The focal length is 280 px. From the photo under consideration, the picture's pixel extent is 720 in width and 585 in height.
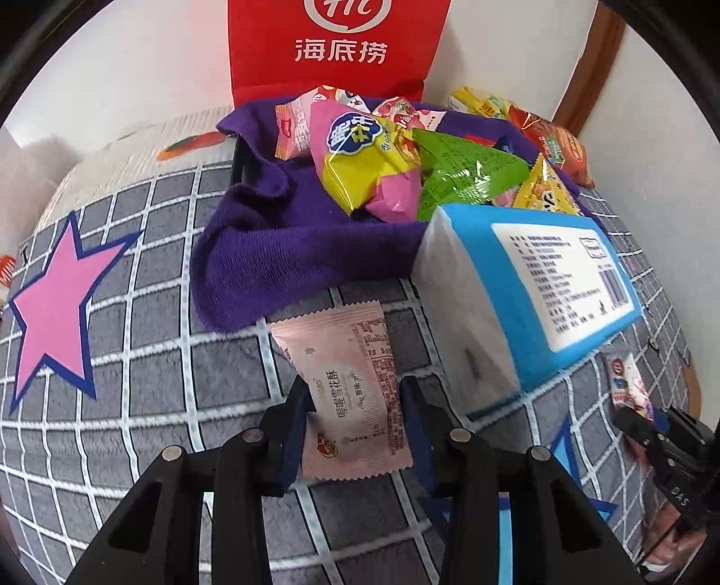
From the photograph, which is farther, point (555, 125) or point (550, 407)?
point (555, 125)

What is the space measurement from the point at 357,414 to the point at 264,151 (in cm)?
18.7

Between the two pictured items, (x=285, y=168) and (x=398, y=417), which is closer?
(x=398, y=417)

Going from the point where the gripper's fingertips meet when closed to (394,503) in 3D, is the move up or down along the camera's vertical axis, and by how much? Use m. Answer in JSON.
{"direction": "down", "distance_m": 0.052}

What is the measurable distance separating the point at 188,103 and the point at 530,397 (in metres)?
0.49

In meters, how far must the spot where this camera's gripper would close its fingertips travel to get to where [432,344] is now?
0.05

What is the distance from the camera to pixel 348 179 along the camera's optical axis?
0.15 meters

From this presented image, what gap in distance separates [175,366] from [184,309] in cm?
3.2

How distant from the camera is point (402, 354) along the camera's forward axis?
14.0cm

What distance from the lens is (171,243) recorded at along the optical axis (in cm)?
15.1

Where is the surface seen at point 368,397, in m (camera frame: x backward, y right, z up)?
(-0.107, 0.006, -0.034)

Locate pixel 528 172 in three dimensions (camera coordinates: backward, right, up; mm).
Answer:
(-117, 96, 78)

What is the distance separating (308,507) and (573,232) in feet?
0.68

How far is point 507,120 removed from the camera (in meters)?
0.27

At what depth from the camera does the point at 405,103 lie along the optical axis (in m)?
0.23

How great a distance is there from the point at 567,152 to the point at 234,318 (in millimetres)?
477

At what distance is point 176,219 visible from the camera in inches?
6.30

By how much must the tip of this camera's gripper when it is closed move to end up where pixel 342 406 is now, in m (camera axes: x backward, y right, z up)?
(0.024, -0.005, -0.003)

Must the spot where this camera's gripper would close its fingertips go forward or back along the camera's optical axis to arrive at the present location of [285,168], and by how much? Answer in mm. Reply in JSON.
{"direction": "forward", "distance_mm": 55}

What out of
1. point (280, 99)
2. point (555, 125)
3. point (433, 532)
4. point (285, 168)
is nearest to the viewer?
point (433, 532)

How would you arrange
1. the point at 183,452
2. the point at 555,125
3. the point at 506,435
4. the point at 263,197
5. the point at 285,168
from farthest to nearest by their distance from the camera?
the point at 555,125, the point at 285,168, the point at 263,197, the point at 506,435, the point at 183,452

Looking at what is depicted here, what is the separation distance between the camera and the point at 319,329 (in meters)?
0.11

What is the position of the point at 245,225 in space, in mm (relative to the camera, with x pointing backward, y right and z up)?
(-120, -52, 41)

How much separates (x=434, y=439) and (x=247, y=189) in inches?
5.49

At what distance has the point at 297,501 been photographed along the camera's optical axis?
0.323 feet

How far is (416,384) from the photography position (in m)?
0.11
